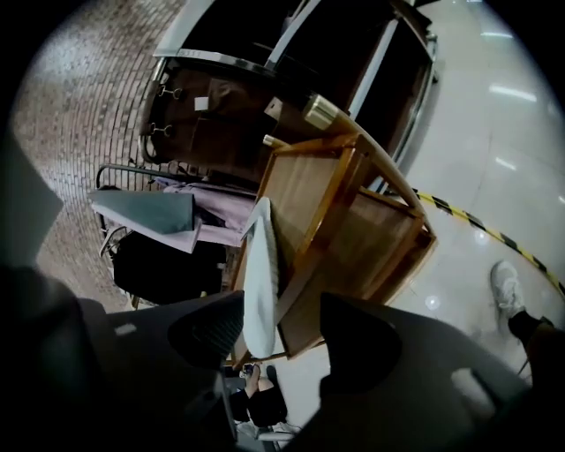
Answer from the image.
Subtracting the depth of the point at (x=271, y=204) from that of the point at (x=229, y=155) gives 3.4 inches.
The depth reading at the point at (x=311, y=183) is 5.9 inches.
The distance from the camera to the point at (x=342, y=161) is 3.5 inches.
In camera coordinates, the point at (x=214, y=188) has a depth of 18.4 inches.
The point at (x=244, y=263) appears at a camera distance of 15.4 inches.
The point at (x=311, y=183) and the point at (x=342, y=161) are 2.5 inches apart.
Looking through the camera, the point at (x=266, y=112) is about 11.5 inches away.
